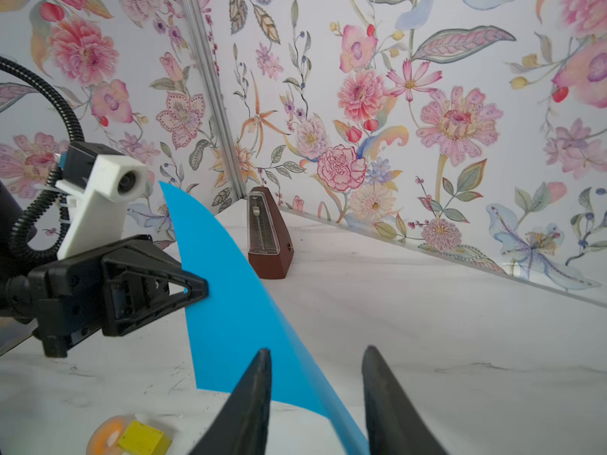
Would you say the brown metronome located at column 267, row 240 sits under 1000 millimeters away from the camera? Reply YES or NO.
YES.
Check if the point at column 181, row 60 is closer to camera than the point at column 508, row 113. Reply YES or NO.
NO.
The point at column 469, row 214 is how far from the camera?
571 millimeters.
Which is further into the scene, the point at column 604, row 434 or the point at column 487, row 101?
The point at column 487, row 101.
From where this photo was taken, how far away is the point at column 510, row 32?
387 millimeters.
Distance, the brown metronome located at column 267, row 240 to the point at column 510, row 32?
569 millimeters.
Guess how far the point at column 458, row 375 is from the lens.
406 millimeters.
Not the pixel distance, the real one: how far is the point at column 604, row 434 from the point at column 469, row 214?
372 millimeters.
